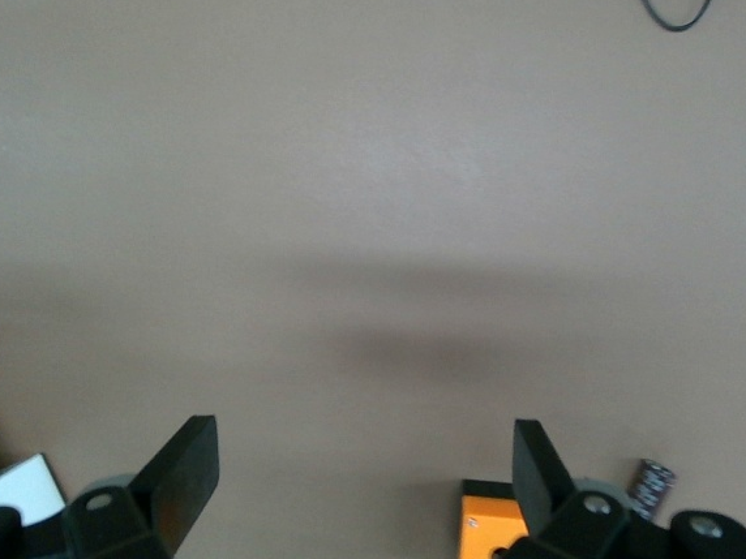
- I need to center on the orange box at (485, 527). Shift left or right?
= right
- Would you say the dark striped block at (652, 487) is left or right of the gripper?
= right
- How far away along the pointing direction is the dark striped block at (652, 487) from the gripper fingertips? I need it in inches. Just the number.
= 11.7
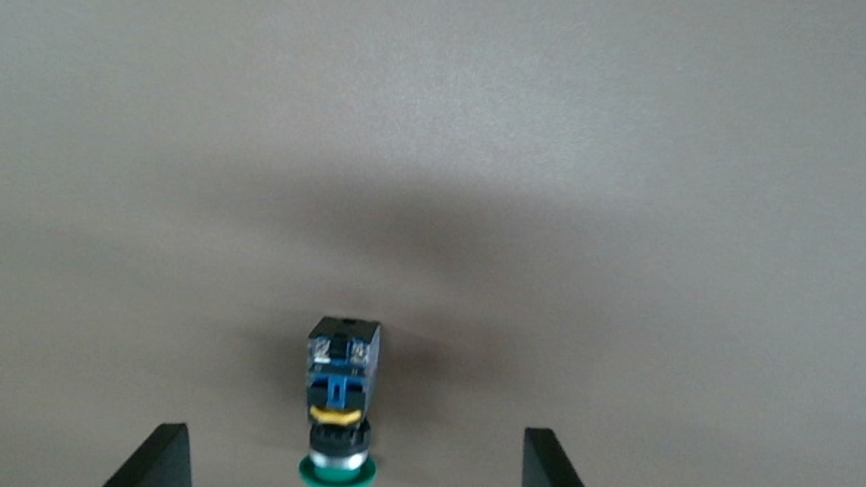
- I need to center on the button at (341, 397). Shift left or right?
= left
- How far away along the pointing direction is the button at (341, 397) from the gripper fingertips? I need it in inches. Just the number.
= 3.5
